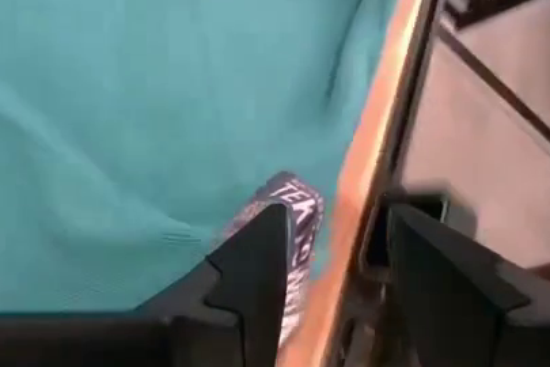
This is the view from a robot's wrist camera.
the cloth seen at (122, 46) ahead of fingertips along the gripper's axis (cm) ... 12
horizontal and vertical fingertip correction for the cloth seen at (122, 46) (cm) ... left: 10 and up: 3
